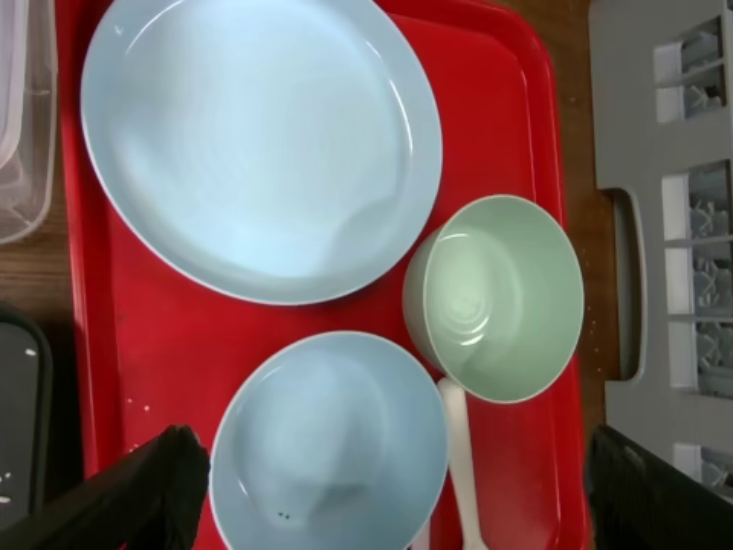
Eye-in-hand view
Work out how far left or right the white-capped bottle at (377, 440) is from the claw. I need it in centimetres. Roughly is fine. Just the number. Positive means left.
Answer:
no white-capped bottle visible
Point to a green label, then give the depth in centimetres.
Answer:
green label not visible
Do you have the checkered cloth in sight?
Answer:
no
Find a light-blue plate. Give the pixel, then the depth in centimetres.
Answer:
(260, 139), 26 cm
